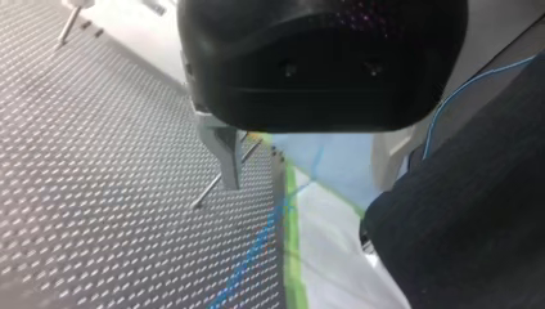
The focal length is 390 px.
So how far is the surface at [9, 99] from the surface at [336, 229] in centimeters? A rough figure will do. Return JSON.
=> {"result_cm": 74}
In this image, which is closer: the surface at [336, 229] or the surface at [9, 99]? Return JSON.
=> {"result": "surface at [9, 99]"}
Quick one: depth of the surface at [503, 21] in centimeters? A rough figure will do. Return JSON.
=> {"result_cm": 132}
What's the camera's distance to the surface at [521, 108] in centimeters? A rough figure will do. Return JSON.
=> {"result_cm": 90}
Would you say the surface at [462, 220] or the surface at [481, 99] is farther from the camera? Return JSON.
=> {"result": "surface at [481, 99]"}
